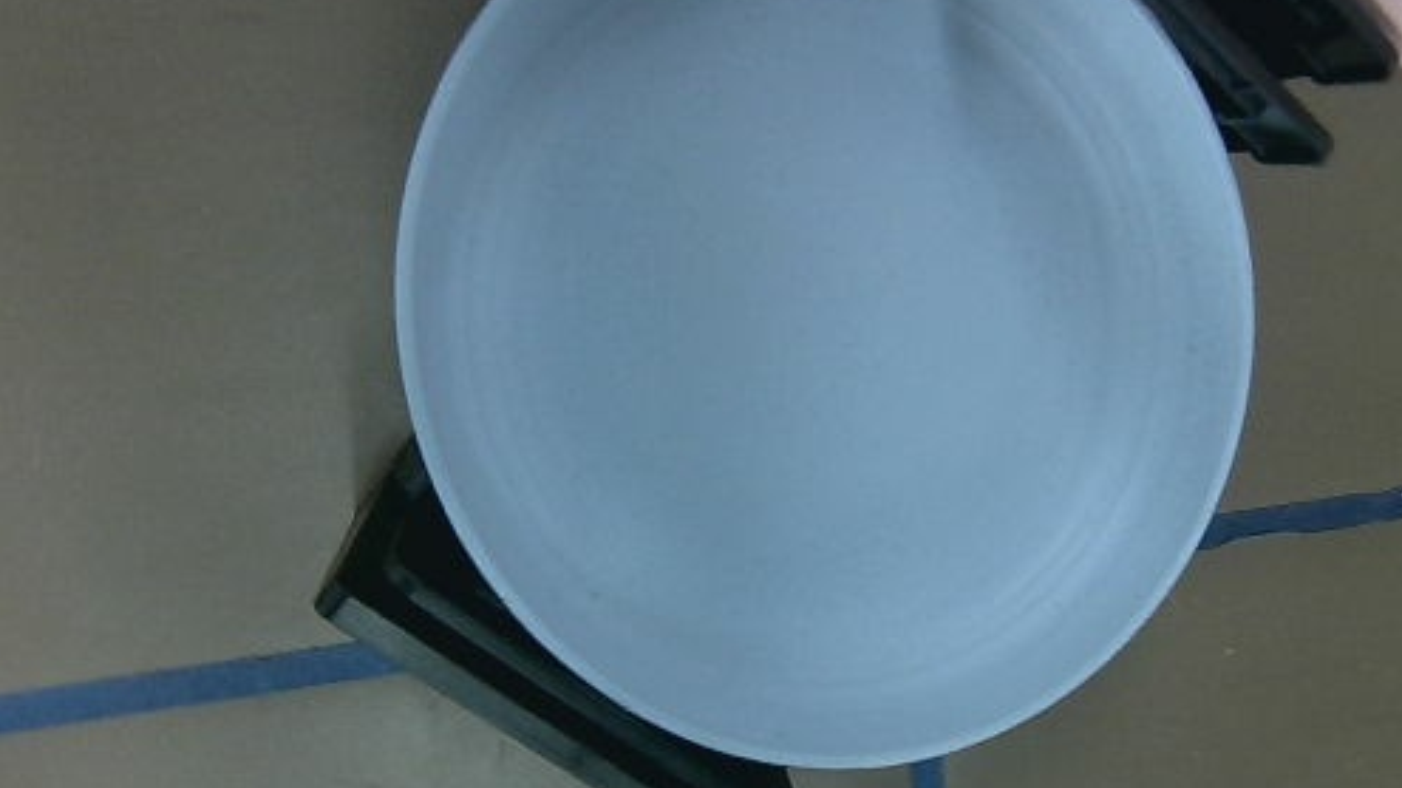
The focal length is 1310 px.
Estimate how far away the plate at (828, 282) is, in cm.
29.9
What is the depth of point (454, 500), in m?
0.267
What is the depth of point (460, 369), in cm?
27.6
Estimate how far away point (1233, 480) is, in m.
0.380
